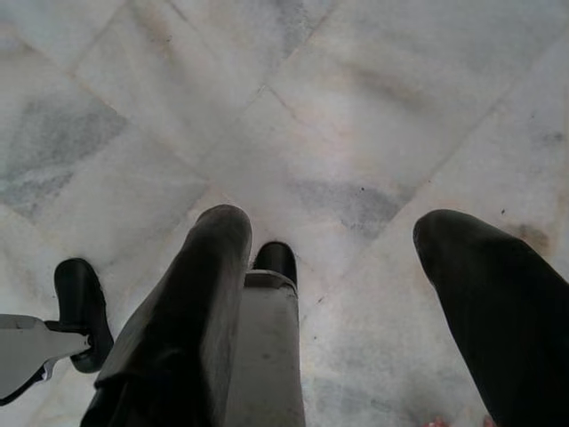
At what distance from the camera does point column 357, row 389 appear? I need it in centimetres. Depth: 60.4 cm.
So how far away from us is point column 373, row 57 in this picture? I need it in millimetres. Looks like 602 mm.
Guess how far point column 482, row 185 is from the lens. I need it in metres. About 0.605 m.
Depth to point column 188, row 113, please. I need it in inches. Approximately 23.8 in.
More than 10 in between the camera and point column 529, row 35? Yes.
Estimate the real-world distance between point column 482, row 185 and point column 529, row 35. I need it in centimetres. Just about 26.5 cm.
